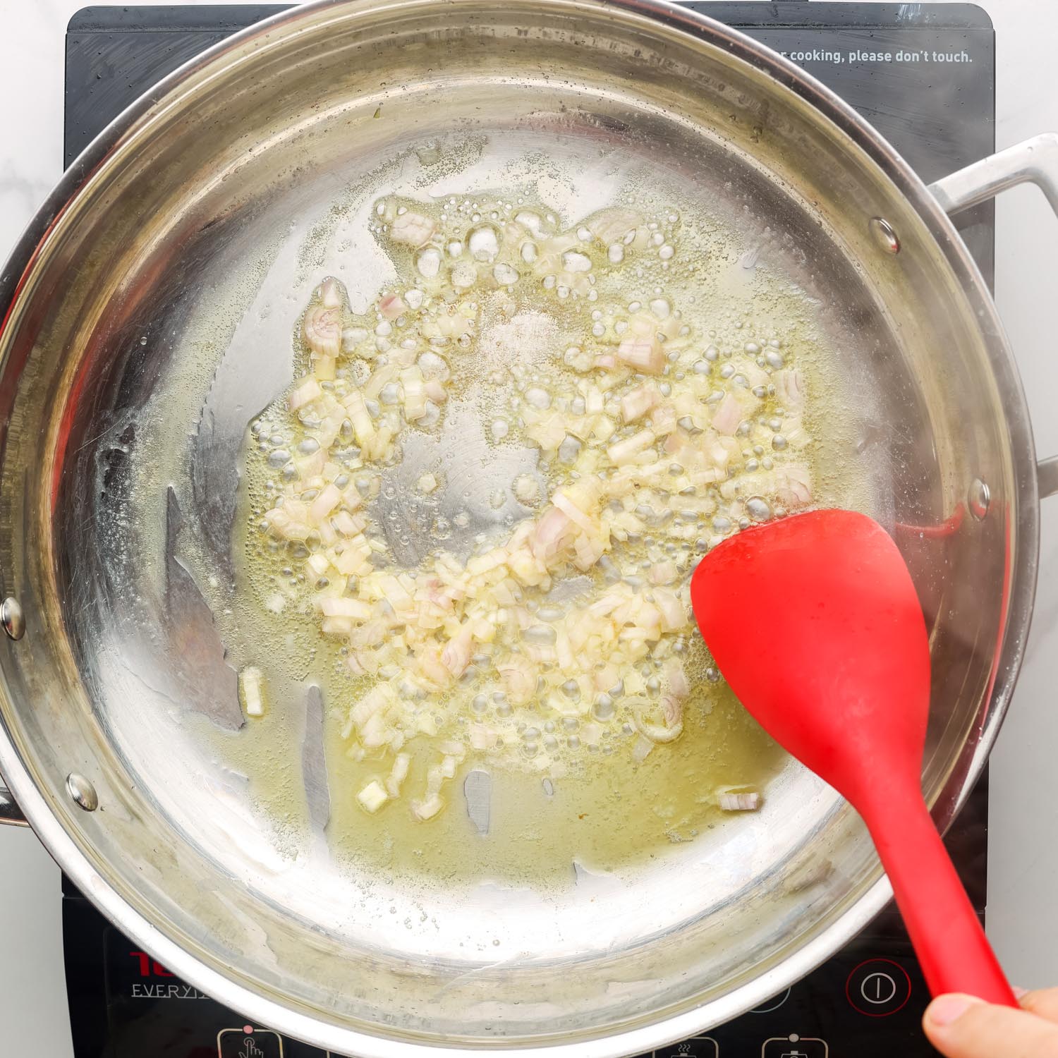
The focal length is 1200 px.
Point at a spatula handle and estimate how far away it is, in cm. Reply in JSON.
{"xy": [937, 905], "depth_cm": 31.0}
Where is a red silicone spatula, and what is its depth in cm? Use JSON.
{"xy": [848, 702], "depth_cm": 34.6}
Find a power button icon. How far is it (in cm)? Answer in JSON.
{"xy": [878, 987], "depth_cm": 38.4}
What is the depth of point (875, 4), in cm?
38.4
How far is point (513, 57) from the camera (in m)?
0.416
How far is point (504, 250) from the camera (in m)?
0.413
